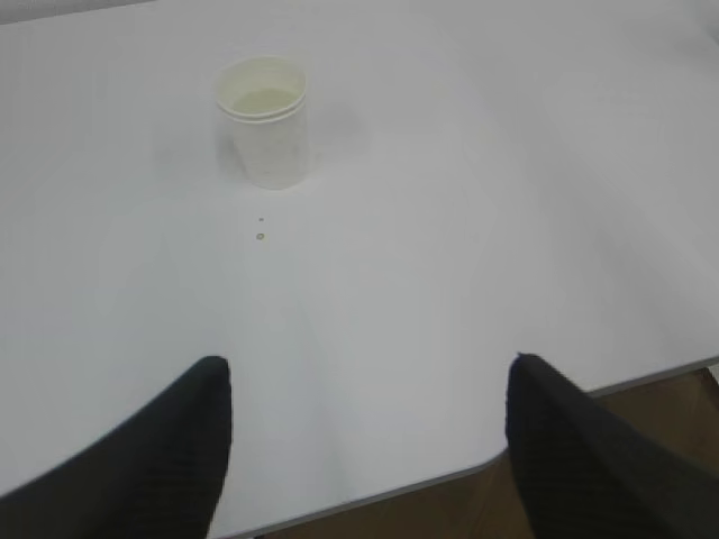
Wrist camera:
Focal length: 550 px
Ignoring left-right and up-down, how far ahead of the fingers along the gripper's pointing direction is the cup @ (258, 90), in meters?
0.376
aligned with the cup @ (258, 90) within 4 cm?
nope
